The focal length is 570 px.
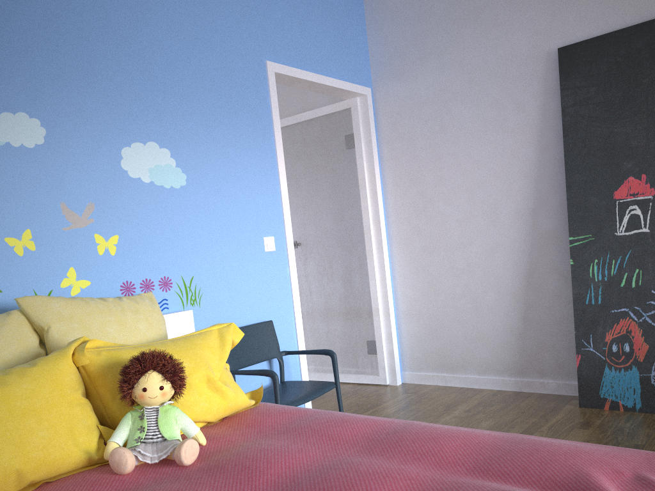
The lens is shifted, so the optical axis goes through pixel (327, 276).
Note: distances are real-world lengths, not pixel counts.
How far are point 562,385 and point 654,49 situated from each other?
191cm

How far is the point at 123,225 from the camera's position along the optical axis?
98.0 inches

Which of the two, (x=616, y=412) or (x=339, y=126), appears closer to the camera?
(x=616, y=412)

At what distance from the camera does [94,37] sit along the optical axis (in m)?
2.43

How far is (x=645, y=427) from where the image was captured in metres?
2.73

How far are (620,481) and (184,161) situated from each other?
2.27 meters

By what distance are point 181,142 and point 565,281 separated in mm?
2299

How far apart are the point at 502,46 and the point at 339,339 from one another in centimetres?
228

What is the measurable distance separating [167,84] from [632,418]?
2842 millimetres

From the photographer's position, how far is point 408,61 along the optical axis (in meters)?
3.85

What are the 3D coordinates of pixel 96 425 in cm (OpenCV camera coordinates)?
(-69, 44, 168)

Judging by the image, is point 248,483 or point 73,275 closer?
point 248,483

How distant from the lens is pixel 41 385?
1.56 metres

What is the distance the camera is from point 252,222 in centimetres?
308

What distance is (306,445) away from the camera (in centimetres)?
162

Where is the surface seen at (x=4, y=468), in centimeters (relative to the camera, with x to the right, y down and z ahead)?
(-81, 48, 142)

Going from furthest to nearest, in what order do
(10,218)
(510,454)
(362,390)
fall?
(362,390) > (10,218) > (510,454)

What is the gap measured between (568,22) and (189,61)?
82.9 inches

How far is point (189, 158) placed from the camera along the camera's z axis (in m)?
2.78

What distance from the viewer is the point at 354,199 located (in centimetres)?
411

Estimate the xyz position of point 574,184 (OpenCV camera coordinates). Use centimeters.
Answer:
(137, -51, 315)

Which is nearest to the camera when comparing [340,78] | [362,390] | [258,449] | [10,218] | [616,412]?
[258,449]
